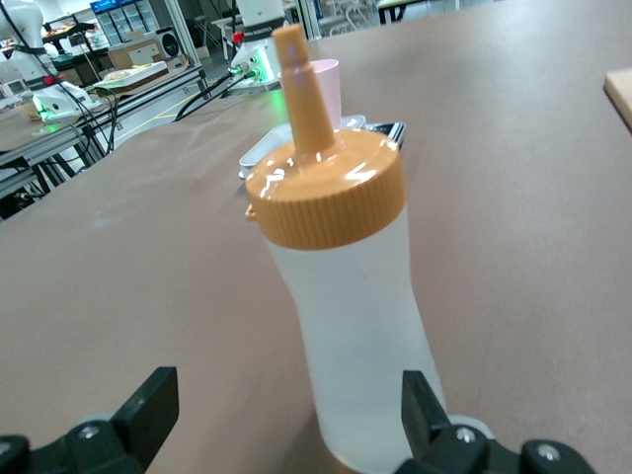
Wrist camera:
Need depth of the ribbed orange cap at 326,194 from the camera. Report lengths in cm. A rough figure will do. It's roughly 10 centimetres from the lens.
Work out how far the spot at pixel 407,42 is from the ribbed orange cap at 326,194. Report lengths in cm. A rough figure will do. About 113 centimetres.
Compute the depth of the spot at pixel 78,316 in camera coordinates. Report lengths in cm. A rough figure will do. I'd estimate 36 centimetres.
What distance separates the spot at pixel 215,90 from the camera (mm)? It's 1136 millimetres away.
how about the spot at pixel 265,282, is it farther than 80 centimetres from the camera No
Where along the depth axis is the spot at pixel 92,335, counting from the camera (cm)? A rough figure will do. That's 33 centimetres.
